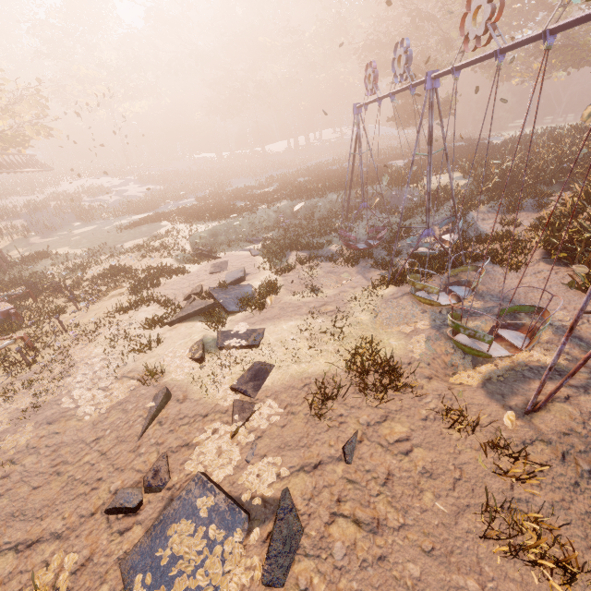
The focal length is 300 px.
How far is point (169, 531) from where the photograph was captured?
4695 millimetres

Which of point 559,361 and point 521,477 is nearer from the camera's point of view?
point 521,477

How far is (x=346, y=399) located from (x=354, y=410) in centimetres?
34

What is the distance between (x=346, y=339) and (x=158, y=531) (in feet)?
19.0

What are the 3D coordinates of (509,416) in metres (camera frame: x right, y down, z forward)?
(3.71, 2.09, 5.13)

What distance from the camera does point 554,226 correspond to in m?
10.4

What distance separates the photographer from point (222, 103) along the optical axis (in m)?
51.5

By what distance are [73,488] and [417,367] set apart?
7.68m

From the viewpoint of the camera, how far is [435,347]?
25.6 ft

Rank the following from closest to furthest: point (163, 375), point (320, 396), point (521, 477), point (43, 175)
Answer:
point (521, 477), point (320, 396), point (163, 375), point (43, 175)

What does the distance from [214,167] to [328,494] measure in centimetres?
5990

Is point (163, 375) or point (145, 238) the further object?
point (145, 238)

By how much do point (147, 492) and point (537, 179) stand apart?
908 inches

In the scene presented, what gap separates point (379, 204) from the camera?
21234 mm

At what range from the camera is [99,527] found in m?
5.07

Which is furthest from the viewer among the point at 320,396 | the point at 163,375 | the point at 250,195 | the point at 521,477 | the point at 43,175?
the point at 43,175

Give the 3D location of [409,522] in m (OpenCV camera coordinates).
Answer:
(1.69, 3.35, 4.37)

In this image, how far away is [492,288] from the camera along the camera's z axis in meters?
9.83

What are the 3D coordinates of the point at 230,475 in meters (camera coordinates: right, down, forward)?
(-1.21, 3.34, 5.49)

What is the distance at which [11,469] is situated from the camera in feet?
20.1

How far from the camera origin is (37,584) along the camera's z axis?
4.32 meters

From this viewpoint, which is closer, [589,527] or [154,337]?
[589,527]

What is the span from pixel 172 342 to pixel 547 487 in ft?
32.3
